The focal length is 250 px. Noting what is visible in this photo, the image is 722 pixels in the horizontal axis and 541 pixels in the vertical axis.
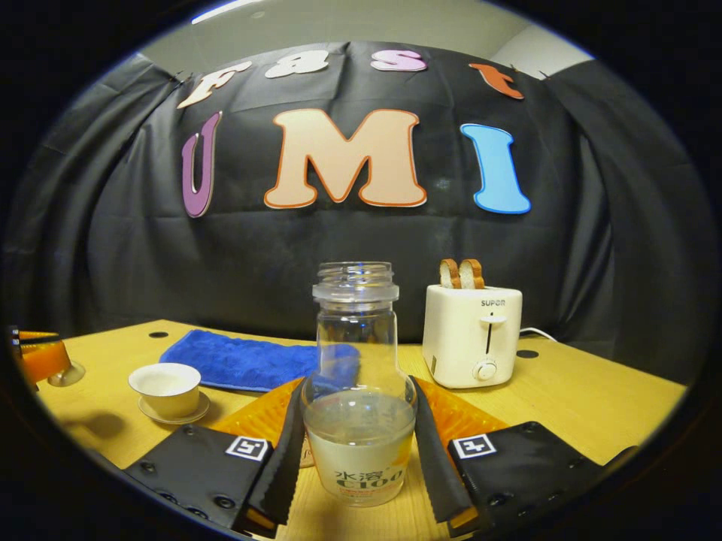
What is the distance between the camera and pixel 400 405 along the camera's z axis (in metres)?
0.10

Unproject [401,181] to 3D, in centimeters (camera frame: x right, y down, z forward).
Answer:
(10.1, -25.0, 54.7)

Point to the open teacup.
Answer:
(165,387)

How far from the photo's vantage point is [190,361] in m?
0.31

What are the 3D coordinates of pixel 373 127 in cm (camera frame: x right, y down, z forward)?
(3.3, -44.3, 54.3)

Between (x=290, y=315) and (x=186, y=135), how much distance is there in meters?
0.85

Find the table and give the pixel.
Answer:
[594, 406]

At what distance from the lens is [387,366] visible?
10.9 cm

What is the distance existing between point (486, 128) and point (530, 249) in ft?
1.40

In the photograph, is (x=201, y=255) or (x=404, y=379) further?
(x=201, y=255)

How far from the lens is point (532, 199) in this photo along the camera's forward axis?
1.681ft

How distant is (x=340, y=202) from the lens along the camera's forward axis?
0.56m

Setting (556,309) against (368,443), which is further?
(556,309)

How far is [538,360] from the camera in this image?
384mm

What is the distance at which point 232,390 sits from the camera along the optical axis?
11.56 inches

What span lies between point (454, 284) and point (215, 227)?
2.002 ft

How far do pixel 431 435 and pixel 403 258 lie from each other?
503mm

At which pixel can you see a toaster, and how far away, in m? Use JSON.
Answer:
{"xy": [474, 334], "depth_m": 0.311}

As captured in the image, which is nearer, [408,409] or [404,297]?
[408,409]

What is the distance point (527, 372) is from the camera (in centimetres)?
34.2

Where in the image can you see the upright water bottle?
[355, 391]
